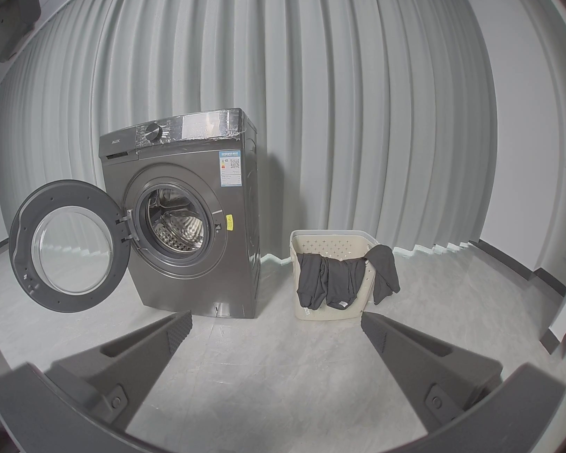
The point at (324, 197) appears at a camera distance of 110.6 centimetres.
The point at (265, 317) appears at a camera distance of 79.6 centimetres.
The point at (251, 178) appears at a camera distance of 69.3 centimetres.
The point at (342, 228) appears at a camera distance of 120.2 centimetres.
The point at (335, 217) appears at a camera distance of 121.2 centimetres.
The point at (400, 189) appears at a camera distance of 112.2 centimetres.
